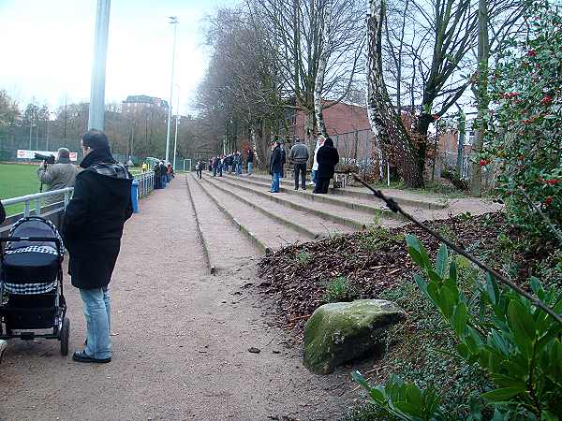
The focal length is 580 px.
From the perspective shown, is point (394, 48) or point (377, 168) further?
point (394, 48)

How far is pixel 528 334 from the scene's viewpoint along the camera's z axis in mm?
1617

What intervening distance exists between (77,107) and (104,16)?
72.0 metres

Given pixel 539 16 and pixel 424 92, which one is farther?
pixel 424 92

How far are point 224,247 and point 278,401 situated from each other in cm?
643

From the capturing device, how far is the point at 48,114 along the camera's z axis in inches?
2972

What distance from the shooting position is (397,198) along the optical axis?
11.5m

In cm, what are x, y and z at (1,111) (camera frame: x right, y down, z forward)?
(-2892, -1022, 5950)

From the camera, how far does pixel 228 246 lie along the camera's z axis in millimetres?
10703

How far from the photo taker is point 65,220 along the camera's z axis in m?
4.94

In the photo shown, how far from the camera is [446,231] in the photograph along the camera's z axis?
6410 mm

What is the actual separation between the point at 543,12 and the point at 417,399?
408cm

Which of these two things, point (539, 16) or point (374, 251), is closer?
point (539, 16)

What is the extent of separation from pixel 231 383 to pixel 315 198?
1122 cm

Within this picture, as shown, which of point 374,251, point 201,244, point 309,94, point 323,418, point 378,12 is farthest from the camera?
point 309,94

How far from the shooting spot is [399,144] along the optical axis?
49.4 feet

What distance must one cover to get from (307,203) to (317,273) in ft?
26.2

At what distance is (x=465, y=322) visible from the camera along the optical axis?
1789mm

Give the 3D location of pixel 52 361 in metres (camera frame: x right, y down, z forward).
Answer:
(-2.01, 1.33, 5.07)

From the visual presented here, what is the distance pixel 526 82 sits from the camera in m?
4.87

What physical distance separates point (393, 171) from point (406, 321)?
1271 cm

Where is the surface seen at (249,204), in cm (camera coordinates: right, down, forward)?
(-100, -19, 1831)

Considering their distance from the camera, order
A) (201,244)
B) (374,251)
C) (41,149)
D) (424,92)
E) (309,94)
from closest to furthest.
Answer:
(374,251), (201,244), (424,92), (309,94), (41,149)
